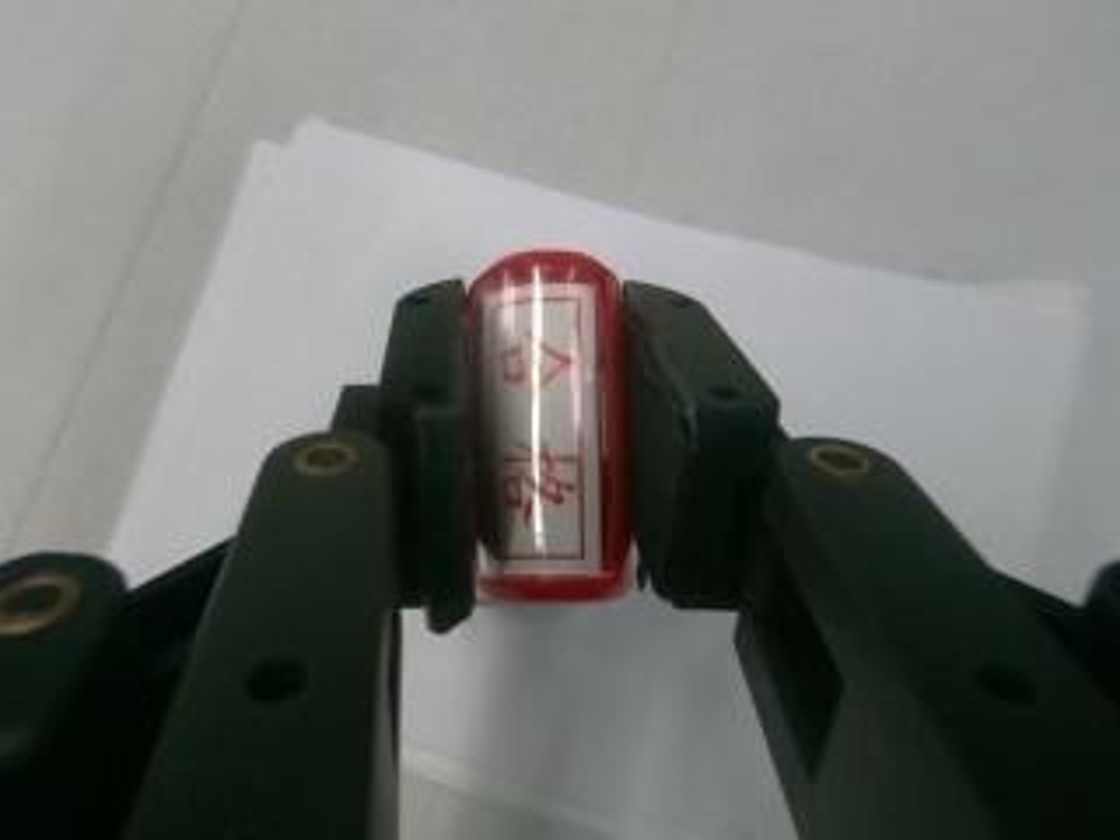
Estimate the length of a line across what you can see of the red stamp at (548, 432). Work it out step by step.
True span ~ 4.8 cm
Edges: (542, 250), (555, 600)
Span in pixels = sqrt((555 - 542)**2 + (600 - 250)**2) = 350 px
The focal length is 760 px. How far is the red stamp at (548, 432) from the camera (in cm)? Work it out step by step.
Distance = focal length * true span / span in pixels = 760 * 4.8 / 350 = 10.4 cm
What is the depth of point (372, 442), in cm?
8.2
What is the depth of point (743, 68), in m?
0.149
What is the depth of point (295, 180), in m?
0.150
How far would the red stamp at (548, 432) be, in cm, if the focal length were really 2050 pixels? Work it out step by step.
Distance = focal length * true span / span in pixels = 2050 * 4.8 / 350 = 28.1 cm
